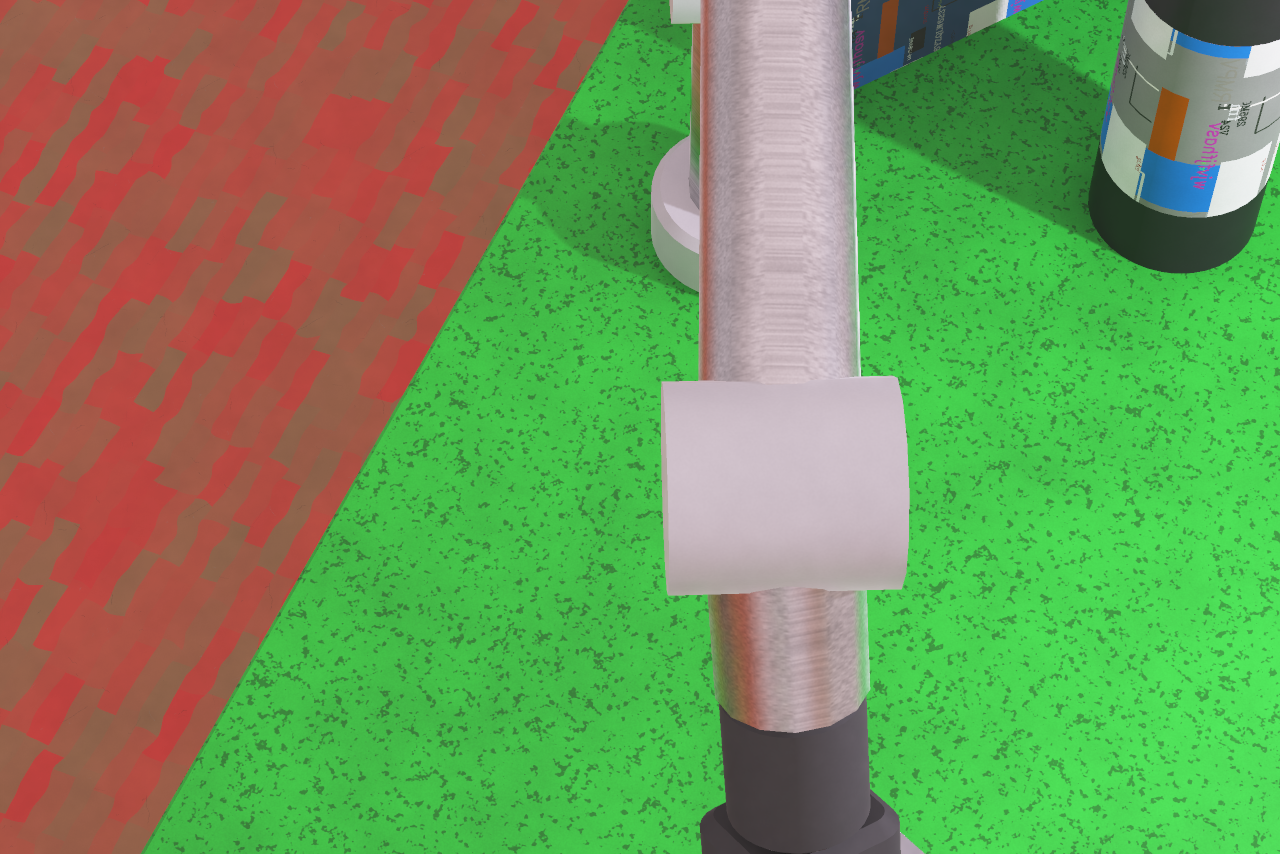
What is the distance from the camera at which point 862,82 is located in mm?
1327

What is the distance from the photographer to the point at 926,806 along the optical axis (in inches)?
44.06

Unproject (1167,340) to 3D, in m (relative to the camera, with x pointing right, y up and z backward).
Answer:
(0.232, 0.038, -1.247)

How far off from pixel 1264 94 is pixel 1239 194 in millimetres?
66

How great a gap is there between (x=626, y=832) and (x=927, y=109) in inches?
15.62

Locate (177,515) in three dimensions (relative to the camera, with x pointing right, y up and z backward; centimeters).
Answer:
(-36.4, -7.0, -223.7)

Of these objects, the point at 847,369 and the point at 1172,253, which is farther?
the point at 1172,253

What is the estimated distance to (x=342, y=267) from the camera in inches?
93.56

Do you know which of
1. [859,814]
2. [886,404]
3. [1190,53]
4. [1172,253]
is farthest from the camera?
[1172,253]

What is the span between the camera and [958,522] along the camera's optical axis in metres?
1.19

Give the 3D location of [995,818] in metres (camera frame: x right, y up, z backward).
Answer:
(0.140, -0.154, -1.116)

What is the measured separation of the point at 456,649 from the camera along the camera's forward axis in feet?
3.80

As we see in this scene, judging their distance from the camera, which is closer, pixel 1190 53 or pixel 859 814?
pixel 859 814

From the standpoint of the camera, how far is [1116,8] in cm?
135.8

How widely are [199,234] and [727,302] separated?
1646 millimetres

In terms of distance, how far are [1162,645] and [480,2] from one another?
4.938 ft

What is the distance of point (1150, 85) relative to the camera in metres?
1.18

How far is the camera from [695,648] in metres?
1.16

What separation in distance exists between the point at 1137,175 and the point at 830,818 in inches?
18.91

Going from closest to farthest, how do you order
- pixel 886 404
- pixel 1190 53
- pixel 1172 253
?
pixel 886 404
pixel 1190 53
pixel 1172 253

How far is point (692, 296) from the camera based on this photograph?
126.1cm

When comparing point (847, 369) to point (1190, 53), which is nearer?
point (847, 369)

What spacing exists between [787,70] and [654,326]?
0.42 m
